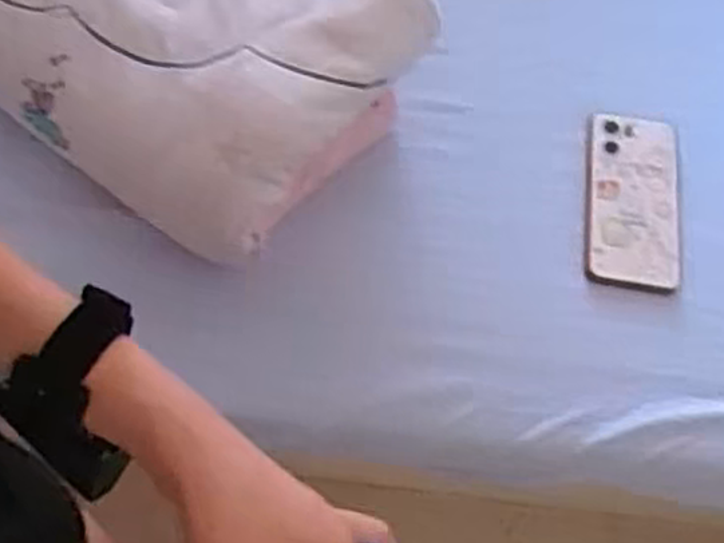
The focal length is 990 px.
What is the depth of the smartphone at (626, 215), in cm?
86.2
